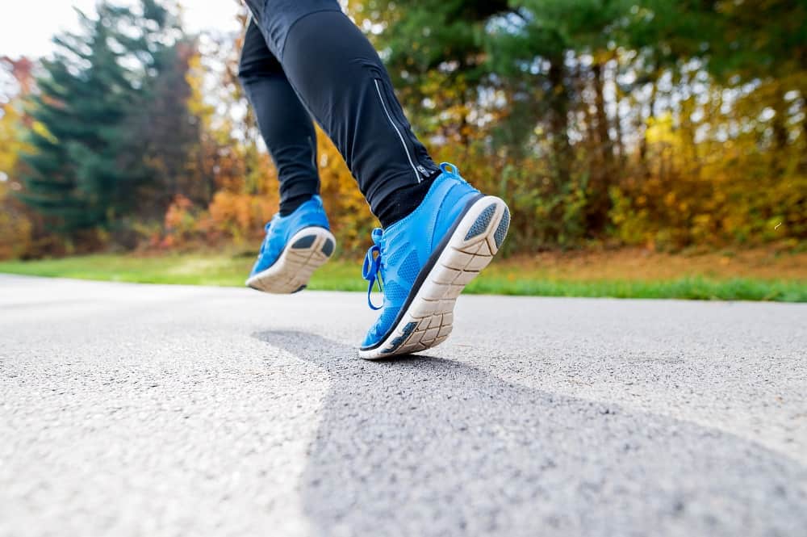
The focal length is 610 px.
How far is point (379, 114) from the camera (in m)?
0.802
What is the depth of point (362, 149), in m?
0.809
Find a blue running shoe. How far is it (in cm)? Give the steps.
Position in the image: (430, 264)
Edges: (374, 358), (474, 188)
Span in the image = sqrt((474 - 374)^2 + (358 - 188)^2) = 197 px
Physical span: about 25.3 cm
Depth = focal length * physical span / span in the image = 610 * 25.3 / 197 = 78.3 cm
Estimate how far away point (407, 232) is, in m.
0.795
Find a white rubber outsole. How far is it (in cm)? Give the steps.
Position in the image: (447, 280)
Edges: (390, 356), (502, 201)
Span in the image = sqrt((502 - 390)^2 + (356 - 201)^2) = 191 px
Physical span: about 24.2 cm
Depth = focal length * physical span / span in the image = 610 * 24.2 / 191 = 77.3 cm
